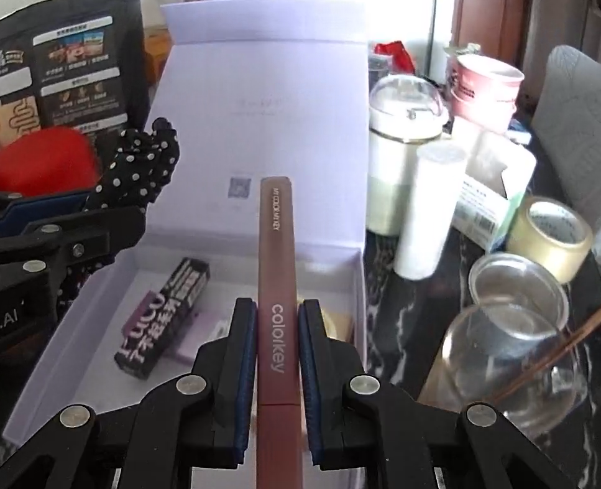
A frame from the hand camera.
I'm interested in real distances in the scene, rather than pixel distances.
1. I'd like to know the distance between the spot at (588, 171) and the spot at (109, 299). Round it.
69 cm.
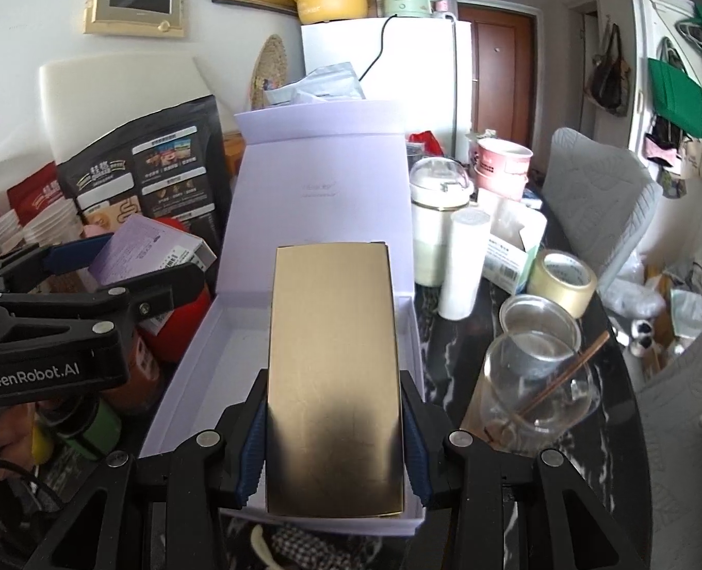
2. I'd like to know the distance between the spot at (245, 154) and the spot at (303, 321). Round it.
38 cm.
